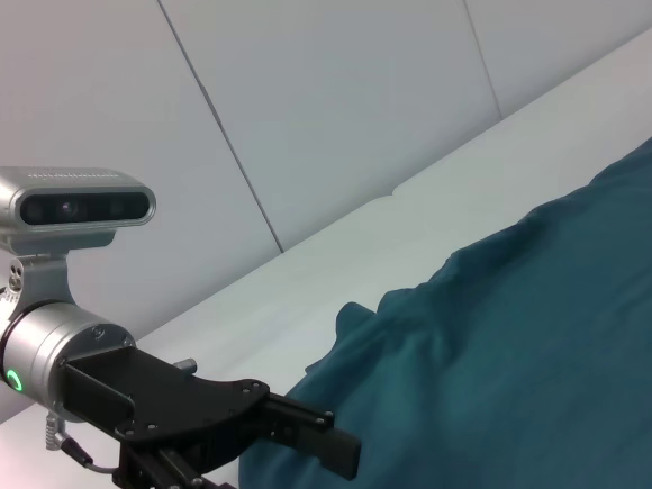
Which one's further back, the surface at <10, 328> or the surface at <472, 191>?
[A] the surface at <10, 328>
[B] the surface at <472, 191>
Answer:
[B]
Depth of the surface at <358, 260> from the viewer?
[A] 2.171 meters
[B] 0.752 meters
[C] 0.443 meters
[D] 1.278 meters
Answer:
[B]
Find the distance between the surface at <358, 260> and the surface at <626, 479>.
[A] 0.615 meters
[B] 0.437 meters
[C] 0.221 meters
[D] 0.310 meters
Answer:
[B]
